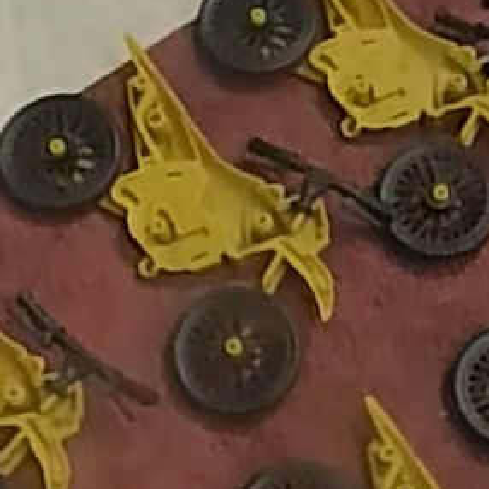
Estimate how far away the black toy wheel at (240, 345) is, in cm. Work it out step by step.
Edge pixels: (232, 285), (232, 421)
Actual span ≈ 3.9 cm
Span in the image = 421 - 285 = 136 px
Focal length ≈ 1190 px
Distance = focal length × actual span / span in the image = 1190 × 3.9 / 136 = 34.1 cm
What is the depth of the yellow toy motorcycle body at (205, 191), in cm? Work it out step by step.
Edge pixels: (130, 43), (326, 321)
Actual span ≈ 10.2 cm
Span in the image = √((326 - 130)² + (321 - 43)²) = 340 px
Distance = focal length × actual span / span in the image = 1190 × 10.2 / 340 = 35.7 cm
